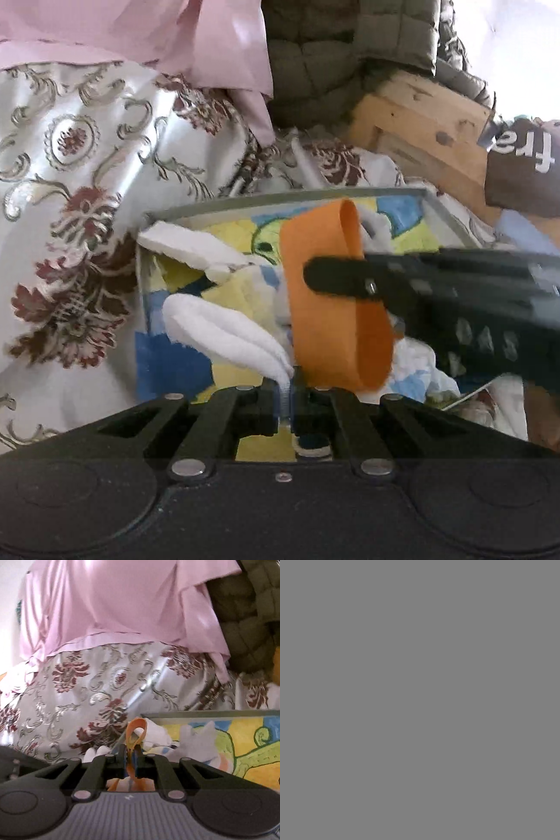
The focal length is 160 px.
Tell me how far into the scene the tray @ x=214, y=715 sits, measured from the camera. 290 mm.
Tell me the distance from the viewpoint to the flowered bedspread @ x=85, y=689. 437 mm.
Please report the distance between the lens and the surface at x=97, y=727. 346 mm.
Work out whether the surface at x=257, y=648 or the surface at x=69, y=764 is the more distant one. The surface at x=257, y=648.
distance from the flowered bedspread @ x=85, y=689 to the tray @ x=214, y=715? 342 mm.
